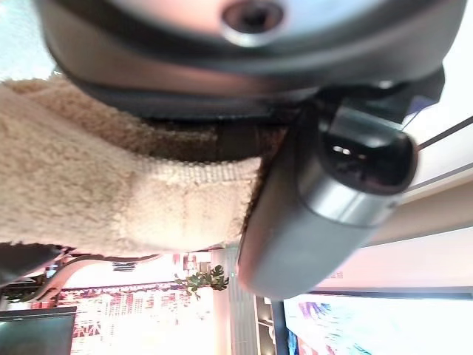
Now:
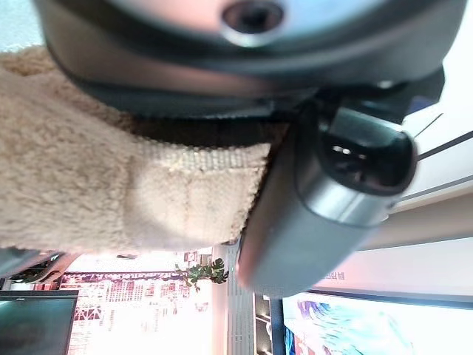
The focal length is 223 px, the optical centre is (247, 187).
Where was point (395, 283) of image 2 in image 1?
[394, 279]
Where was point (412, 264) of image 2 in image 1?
[409, 258]
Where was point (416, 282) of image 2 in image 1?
[415, 277]
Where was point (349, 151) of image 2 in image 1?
on the gripper
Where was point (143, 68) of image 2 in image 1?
on the gripper
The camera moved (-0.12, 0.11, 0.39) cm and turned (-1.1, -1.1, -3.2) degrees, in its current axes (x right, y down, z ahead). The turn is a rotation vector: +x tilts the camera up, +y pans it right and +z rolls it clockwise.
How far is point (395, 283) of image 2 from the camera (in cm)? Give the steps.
Match in image 1: (394, 279)
Lens distortion: small
With the camera's turn undone = (394, 279) rotated by (1.1, 1.1, 3.2) degrees = (394, 283)
Disparity in x = 394 − 395 = -1 px, too small to triangulate
Estimated depth ≈ 135.9 cm
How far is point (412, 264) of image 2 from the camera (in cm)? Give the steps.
Match in image 1: (409, 258)
Lens distortion: small
With the camera's turn undone = (409, 258) rotated by (1.1, 1.1, 3.2) degrees = (410, 263)
Disparity in x = 410 − 412 = -2 px, too small to triangulate
Estimated depth ≈ 127.2 cm
